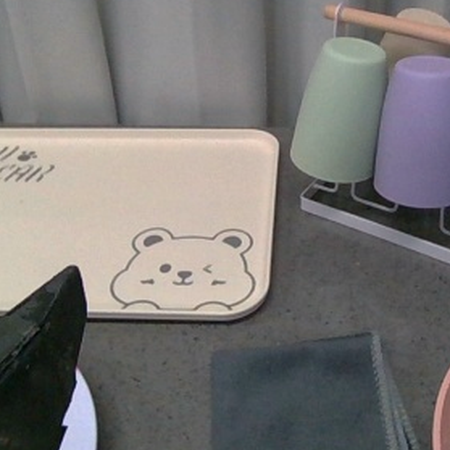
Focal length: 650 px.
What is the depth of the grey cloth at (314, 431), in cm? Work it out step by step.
Actual span ≈ 12.4 cm
Edges: (212, 445), (409, 420)
Span in pixels = √((409 − 212)² + (445 − 420)²) = 199 px
Depth = focal length × actual span / span in pixels = 650 × 12.4 / 199 = 40.5 cm
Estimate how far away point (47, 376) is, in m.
0.086
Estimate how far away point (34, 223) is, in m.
0.598
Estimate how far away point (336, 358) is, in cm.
43.9
